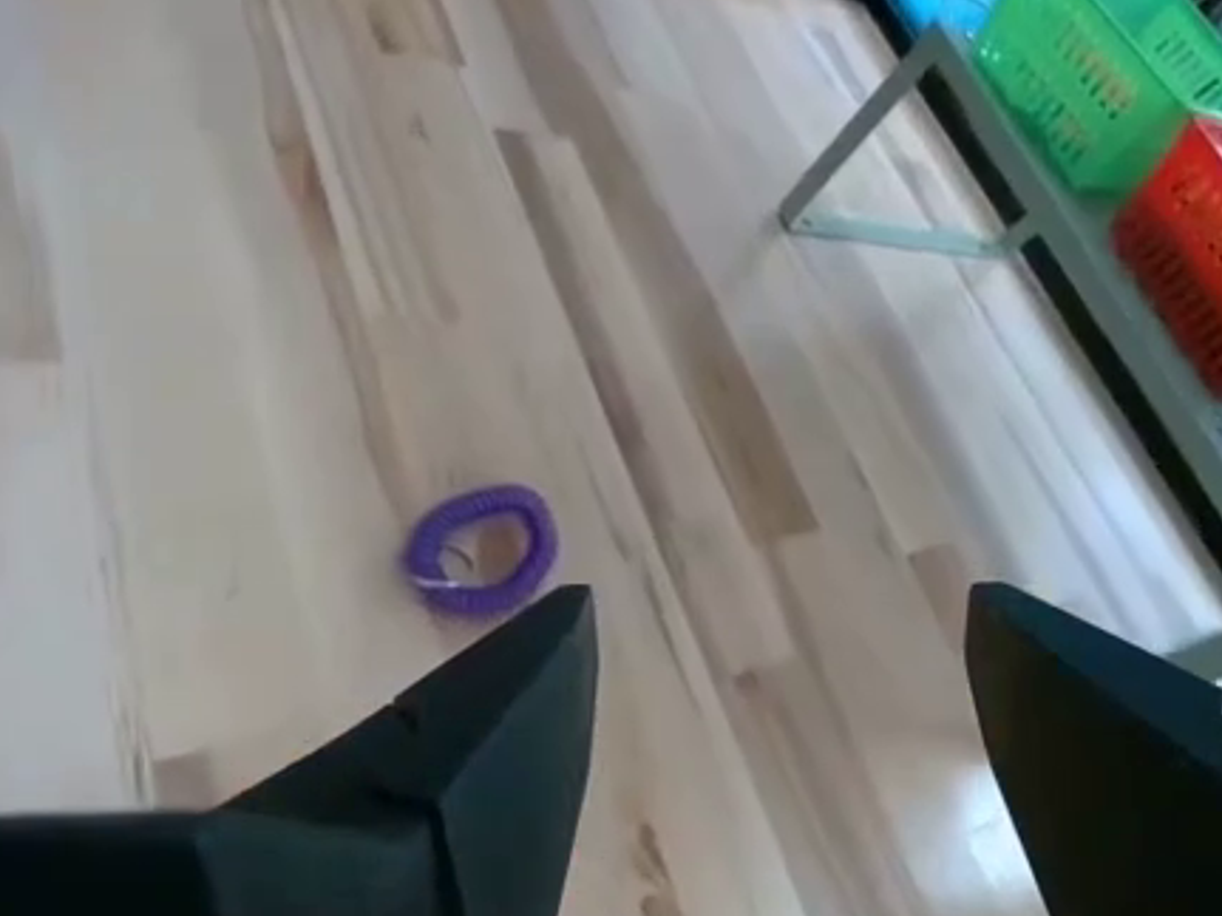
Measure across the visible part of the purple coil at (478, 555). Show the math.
Physical size ≈ 5.3 cm
Edges: (413, 580), (554, 528)
Size in pixels = sqrt((554 - 413)^2 + (580 - 528)^2) = 150 px
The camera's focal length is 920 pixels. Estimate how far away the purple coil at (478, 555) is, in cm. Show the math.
Depth = focal length * physical size / size in pixels = 920 * 5.3 / 150 = 32.5 cm
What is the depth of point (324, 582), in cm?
27.9
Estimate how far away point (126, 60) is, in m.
0.338
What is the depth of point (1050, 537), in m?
0.505
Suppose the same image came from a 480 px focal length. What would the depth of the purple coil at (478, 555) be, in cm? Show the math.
Depth = focal length * physical size / size in pixels = 480 * 5.3 / 150 = 17.0 cm
